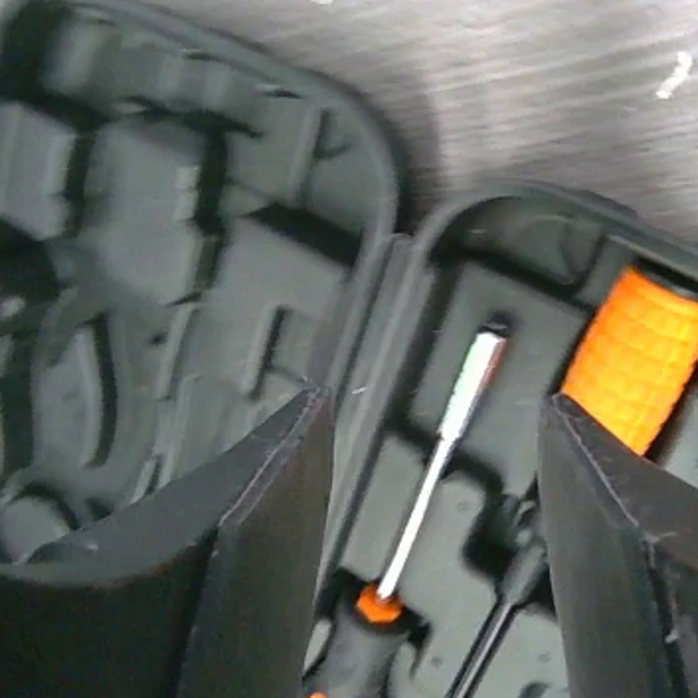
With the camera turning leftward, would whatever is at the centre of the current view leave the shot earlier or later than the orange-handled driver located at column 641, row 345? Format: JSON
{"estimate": "later"}

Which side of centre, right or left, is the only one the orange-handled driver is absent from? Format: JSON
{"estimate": "left"}

